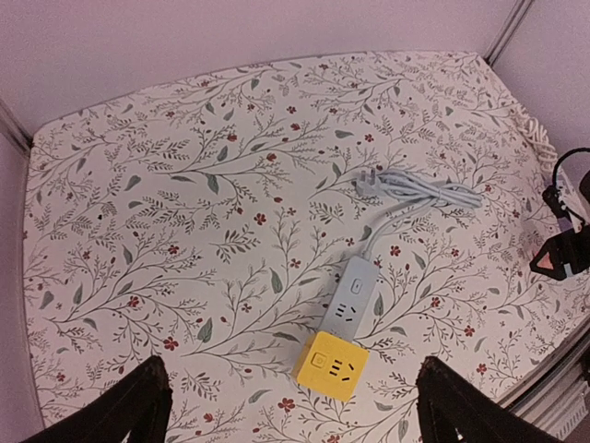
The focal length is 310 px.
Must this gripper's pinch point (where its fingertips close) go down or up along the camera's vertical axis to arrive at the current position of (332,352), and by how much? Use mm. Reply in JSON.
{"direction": "down", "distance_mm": 82}

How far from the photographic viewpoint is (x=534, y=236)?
0.468 metres

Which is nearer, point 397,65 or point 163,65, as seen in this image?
point 163,65

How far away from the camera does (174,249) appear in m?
0.407

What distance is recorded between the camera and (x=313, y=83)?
0.559 m

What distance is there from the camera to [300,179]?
0.468 m

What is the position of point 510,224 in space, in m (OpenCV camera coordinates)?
(0.392, 0.015, 0.472)

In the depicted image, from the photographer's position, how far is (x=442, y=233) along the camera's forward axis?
0.452 m

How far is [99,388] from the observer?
31.7cm

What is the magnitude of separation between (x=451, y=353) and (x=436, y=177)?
11.28 inches

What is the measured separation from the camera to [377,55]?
2.041ft

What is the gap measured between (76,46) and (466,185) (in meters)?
0.711

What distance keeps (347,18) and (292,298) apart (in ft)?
1.706

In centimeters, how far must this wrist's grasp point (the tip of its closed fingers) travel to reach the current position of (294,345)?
29.8

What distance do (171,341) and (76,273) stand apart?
0.581ft

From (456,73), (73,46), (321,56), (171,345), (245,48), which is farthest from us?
(456,73)

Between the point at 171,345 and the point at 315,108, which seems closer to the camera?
the point at 171,345

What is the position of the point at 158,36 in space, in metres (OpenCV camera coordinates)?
(-0.226, -0.303, 0.439)

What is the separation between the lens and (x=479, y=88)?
0.625 metres

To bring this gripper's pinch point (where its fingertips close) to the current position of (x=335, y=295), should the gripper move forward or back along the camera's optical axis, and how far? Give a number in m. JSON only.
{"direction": "forward", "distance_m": 0.281}

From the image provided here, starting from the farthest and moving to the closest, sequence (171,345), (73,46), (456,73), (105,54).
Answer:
(456,73), (105,54), (73,46), (171,345)

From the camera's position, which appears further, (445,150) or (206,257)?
(445,150)

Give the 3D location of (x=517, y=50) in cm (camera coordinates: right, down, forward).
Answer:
(62.0, -45.6, 62.6)

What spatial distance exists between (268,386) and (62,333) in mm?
296

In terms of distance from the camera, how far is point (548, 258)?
36.8cm

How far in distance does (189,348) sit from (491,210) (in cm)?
52.6

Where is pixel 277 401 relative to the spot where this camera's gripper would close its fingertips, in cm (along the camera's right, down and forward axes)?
(-1.7, 17.2, 24.7)
